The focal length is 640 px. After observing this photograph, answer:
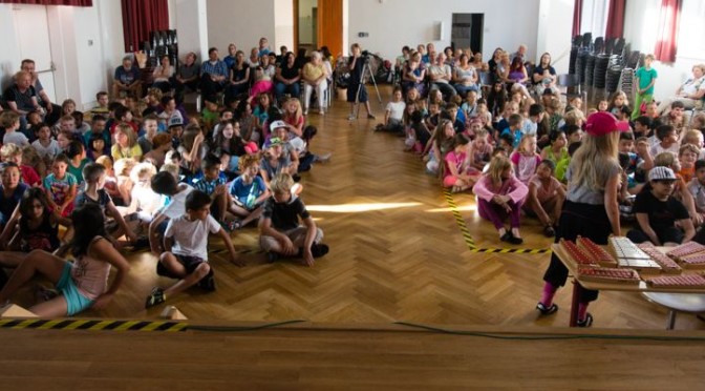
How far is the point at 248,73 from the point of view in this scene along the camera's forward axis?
12.3m

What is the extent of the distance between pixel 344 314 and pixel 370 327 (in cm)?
98

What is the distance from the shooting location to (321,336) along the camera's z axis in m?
3.29

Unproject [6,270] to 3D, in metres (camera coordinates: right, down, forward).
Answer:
(-2.62, 0.57, 4.82)

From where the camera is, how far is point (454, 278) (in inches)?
195

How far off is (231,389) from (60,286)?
6.88ft

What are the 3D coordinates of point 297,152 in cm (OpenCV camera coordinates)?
(-68, -53, 786)

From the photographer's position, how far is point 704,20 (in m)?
11.2

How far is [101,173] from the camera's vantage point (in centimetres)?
539

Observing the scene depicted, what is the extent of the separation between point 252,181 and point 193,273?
1746 mm

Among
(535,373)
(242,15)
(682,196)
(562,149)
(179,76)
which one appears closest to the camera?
(535,373)

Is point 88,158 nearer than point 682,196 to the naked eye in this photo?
No

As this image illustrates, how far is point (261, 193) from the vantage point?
621 cm

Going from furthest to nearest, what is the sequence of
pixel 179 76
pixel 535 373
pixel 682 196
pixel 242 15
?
1. pixel 242 15
2. pixel 179 76
3. pixel 682 196
4. pixel 535 373

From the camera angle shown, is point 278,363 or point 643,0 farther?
point 643,0

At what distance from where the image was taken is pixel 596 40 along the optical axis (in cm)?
1556

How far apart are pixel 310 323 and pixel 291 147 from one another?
4.26 meters

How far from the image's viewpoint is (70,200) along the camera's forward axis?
570cm

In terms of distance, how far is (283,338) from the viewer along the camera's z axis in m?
3.26

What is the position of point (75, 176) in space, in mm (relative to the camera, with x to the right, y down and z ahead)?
(-2702, -189, 6188)

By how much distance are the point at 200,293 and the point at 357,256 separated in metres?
1.36

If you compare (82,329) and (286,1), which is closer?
(82,329)

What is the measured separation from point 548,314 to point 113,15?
38.4 feet
